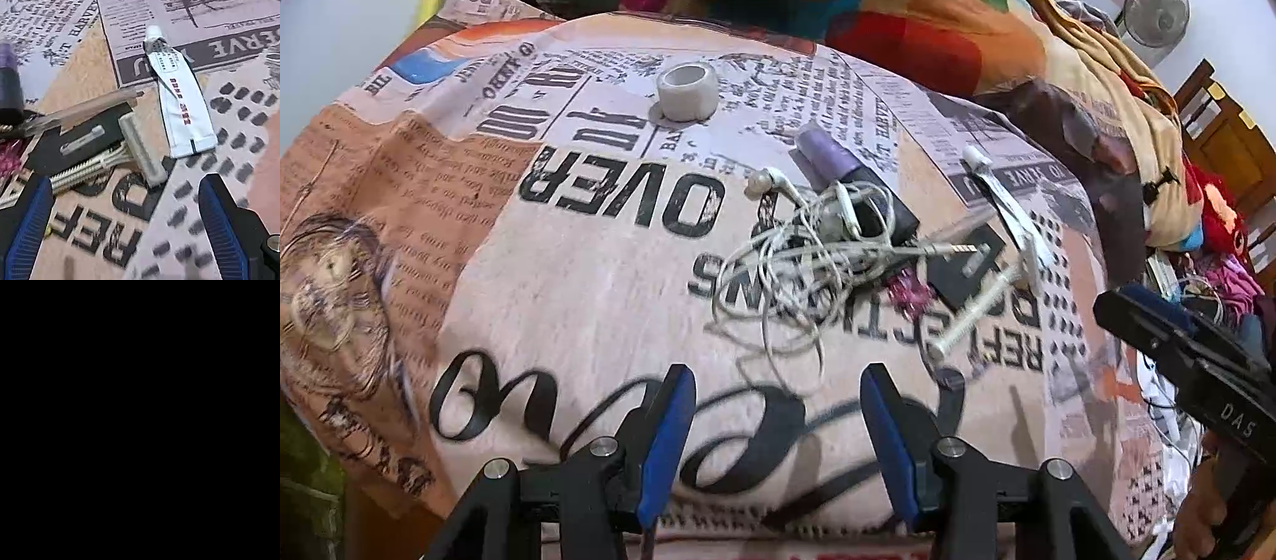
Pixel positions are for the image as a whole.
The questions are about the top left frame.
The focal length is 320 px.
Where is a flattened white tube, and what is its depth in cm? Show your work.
Position in the image: (178, 97)
Edge pixels: (158, 94), (198, 84)
Apparent size = √((198 − 158)² + (94 − 84)²) = 41 px
True size ≈ 2.7 cm
Distance from the camera = focal length × true size ÷ apparent size = 320 × 2.7 ÷ 41 = 21.1 cm
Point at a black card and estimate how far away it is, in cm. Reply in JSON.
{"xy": [80, 144], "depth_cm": 20.4}
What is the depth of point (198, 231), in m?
0.16
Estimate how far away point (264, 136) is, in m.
0.18
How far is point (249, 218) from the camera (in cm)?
8.7
